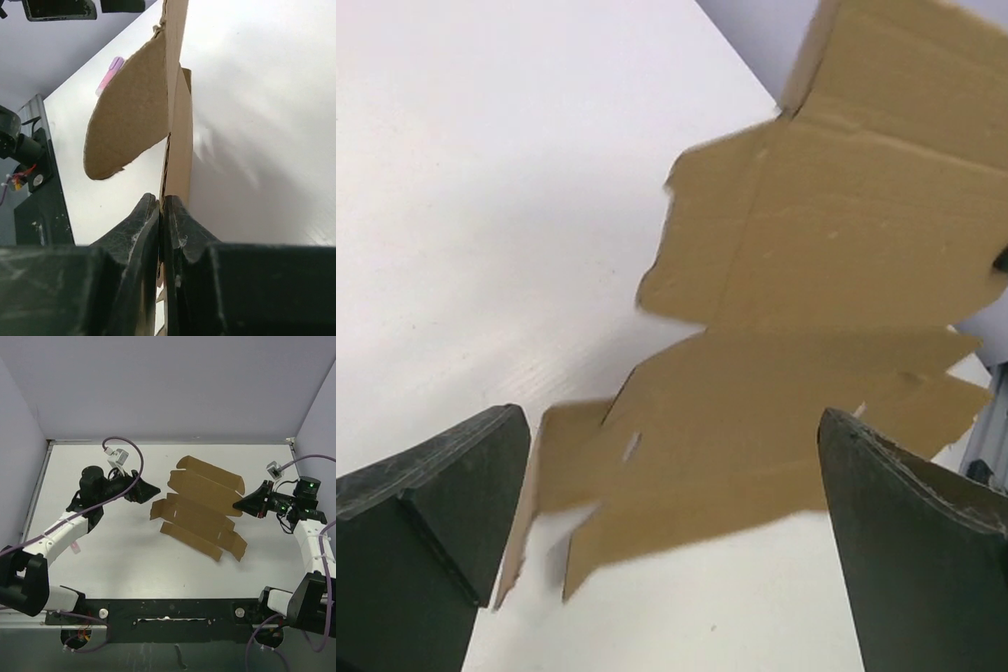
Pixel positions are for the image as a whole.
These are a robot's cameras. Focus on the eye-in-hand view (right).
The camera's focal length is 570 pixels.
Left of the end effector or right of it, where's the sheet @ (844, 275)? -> Right.
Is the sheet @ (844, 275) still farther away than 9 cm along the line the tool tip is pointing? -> Yes.
